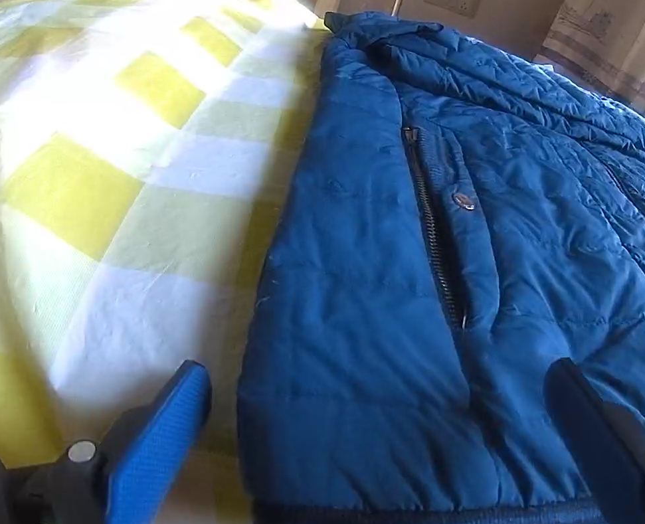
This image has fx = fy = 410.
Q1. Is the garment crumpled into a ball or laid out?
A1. Laid out

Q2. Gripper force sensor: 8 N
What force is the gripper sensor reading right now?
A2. The gripper force sensor reads 8 N.

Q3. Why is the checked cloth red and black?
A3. It isn't red and black; the checks are yellow-green, pale and white.

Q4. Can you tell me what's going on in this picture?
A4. A blue padded jacket with zipped pockets lies on a checked cloth, with two blue-padded gripper fingers reaching in at the bottom of the view.

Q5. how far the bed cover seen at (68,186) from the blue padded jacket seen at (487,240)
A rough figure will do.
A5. approx. 19 centimeters

